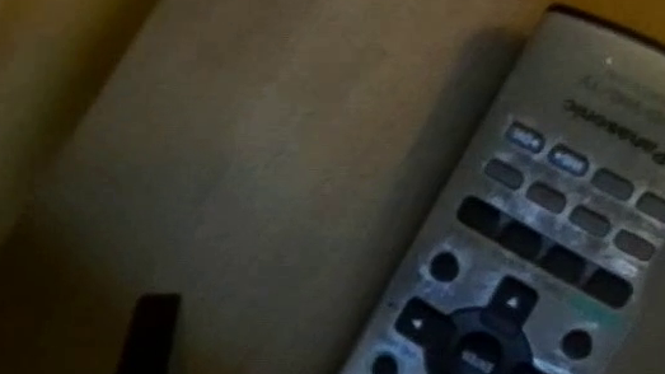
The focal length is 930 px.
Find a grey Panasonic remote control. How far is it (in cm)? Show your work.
Location: (617, 132)
Opposite edges: (418, 234), (616, 349)
Apparent span = √((616 - 418)² + (349 - 234)²) = 229 px
Physical span ≈ 4.8 cm
Distance = focal length × physical span / apparent span = 930 × 4.8 / 229 = 19.5 cm
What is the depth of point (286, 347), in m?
0.239
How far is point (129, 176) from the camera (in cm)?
24.9
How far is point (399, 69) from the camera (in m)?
0.232
